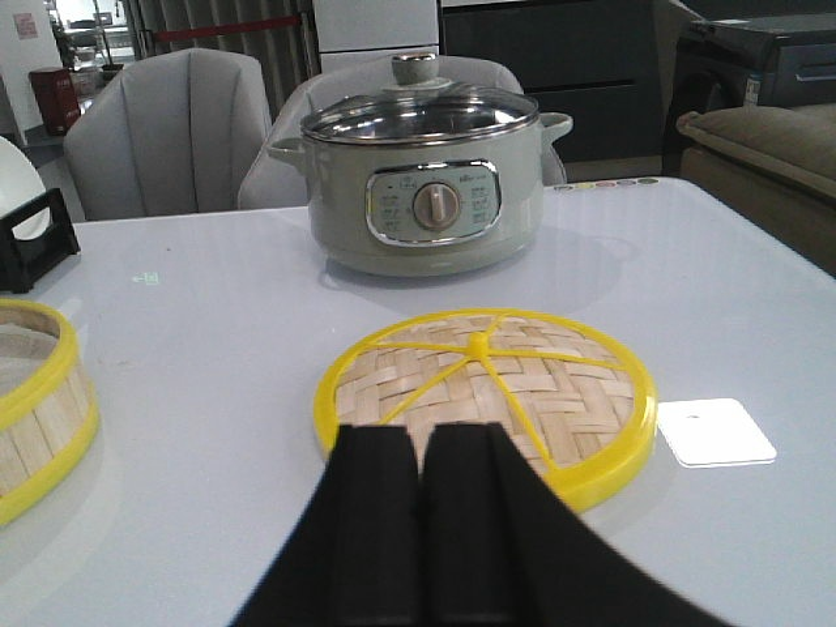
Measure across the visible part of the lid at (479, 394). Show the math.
True size ≈ 21.9 cm
Edges: (334, 362), (654, 433)
Size in pixels = √((654 − 334)² + (433 − 362)²) = 328 px
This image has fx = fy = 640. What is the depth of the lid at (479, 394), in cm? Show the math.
Depth = focal length × true size ÷ size in pixels = 640 × 21.9 ÷ 328 = 42.7 cm
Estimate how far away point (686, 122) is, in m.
1.711
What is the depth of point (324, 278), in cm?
66.1
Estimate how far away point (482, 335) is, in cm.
43.6
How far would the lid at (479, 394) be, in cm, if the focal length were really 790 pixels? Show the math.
Depth = focal length × true size ÷ size in pixels = 790 × 21.9 ÷ 328 = 52.7 cm
